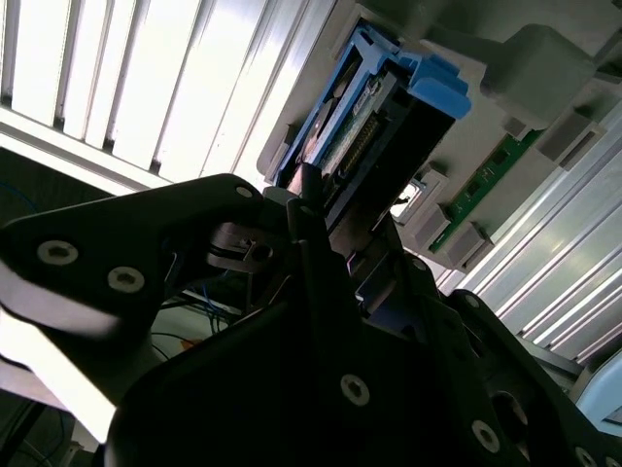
Q: Distance from camera to the surface at column 68, row 353: does it exceed 100 mm?
A: no
Q: Distance from camera to the surface at column 297, row 218: does it exceed 200 mm?
A: no
Q: Distance from camera to the surface at column 443, row 311: does it exceed 140 mm?
A: no
Q: Distance from camera to the surface at column 70, row 338: does it exceed 40 mm?
A: yes
Q: Distance from camera to the surface at column 263, row 310: does it exceed 50 mm?
A: yes
Q: Distance from camera to the surface at column 534, row 260: does it exceed 180 mm?
A: yes
Q: Say how far the surface at column 536, row 197 is from the surface at column 534, row 260.
A: The actual distance between the surface at column 536, row 197 and the surface at column 534, row 260 is close to 67 mm.
